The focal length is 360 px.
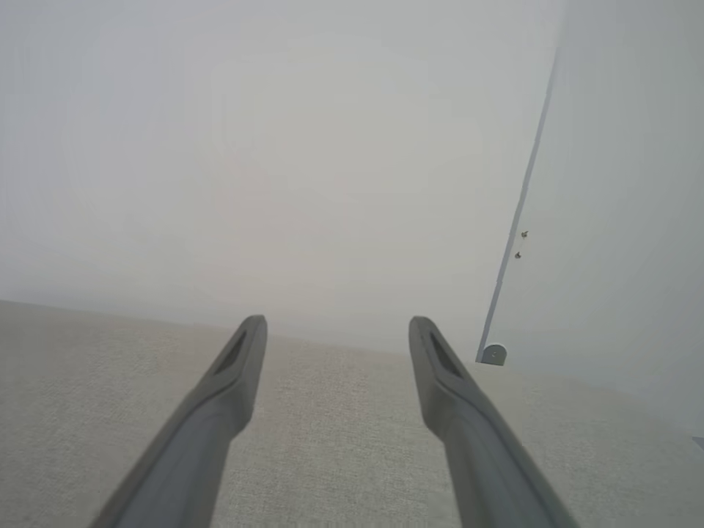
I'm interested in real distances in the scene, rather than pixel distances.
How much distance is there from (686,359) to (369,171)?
69.7 cm

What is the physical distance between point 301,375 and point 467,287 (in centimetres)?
35.3

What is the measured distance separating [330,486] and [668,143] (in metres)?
0.695

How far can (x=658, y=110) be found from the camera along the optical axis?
1.846ft

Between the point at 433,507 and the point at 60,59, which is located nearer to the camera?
the point at 433,507

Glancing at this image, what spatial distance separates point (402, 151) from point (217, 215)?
0.315 metres

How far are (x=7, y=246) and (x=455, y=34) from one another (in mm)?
852

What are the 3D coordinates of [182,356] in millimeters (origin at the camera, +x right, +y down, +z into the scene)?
(-183, 100, 374)

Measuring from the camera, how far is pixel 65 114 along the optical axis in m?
0.564

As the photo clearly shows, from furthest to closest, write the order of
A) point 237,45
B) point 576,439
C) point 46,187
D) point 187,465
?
point 46,187
point 237,45
point 576,439
point 187,465

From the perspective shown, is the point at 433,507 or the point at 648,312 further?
the point at 648,312

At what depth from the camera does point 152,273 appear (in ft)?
2.104

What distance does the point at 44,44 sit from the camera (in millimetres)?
534

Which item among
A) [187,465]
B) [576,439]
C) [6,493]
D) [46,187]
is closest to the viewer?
[187,465]

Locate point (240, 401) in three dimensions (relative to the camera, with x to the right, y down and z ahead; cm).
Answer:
(-2.5, 3.1, 7.9)

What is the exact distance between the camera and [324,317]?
2.108ft

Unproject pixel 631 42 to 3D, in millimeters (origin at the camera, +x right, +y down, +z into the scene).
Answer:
(398, -314, 535)

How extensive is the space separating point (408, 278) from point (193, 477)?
564 mm

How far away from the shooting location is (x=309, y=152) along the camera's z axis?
0.559 metres

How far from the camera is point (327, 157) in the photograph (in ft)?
1.834

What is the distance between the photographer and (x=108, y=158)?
581 mm

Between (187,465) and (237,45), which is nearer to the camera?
(187,465)

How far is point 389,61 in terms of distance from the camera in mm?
515
